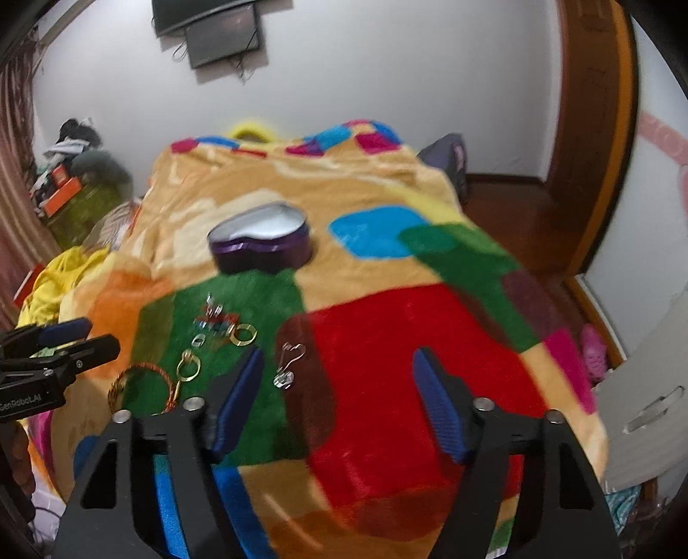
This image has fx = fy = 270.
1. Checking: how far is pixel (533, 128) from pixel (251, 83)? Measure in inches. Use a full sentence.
The segment joining pixel (533, 128) and pixel (251, 83) has a length of 73.3 inches.
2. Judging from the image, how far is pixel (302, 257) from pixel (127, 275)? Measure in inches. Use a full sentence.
Taking depth into account, pixel (302, 257) and pixel (127, 275) are 8.2 inches apart.
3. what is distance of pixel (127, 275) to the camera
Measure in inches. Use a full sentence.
From where the picture was taken, pixel (127, 275) is about 9.3 inches away.
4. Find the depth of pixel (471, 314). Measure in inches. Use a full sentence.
The distance from the camera to pixel (471, 314) is 6.8 inches.
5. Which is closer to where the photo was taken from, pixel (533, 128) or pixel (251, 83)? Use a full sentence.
Looking at pixel (533, 128) and pixel (251, 83), what sits nearer the lens is pixel (251, 83).
